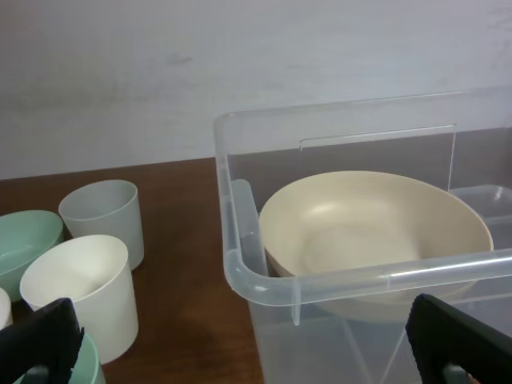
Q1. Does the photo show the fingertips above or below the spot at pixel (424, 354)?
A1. above

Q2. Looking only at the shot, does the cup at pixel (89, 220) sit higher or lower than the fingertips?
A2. higher

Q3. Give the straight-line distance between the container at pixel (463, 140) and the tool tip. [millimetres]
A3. 433

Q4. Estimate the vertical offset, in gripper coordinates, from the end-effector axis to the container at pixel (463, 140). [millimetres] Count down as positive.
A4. 56

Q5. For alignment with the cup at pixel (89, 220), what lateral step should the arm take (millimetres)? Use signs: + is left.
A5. 146

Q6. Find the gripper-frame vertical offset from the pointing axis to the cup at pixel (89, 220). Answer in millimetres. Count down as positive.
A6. 91

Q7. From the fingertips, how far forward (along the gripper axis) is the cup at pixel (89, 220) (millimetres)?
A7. 204

